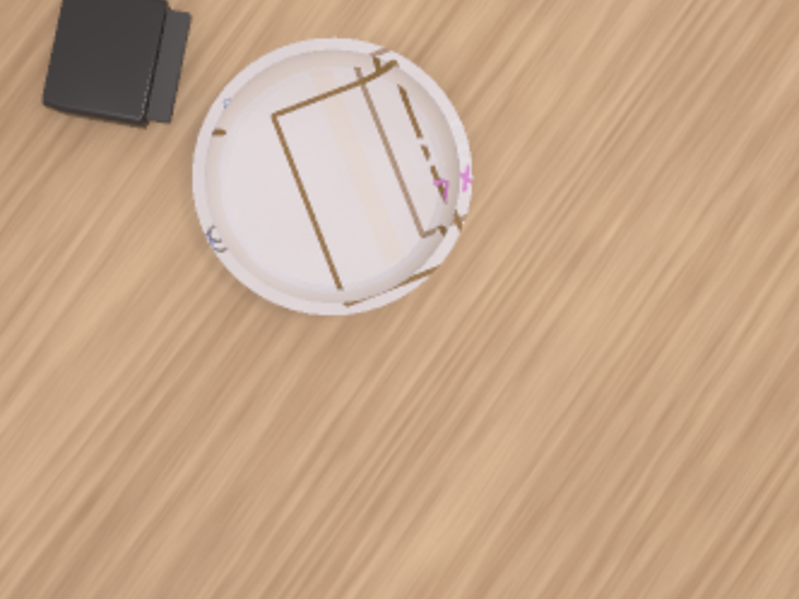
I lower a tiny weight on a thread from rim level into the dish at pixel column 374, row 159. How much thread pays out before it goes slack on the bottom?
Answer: 9 millimetres
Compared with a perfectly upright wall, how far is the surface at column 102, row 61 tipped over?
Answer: 90°
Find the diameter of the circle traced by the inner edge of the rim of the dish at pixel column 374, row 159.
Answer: 72 millimetres
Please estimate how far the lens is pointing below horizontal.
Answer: 87°
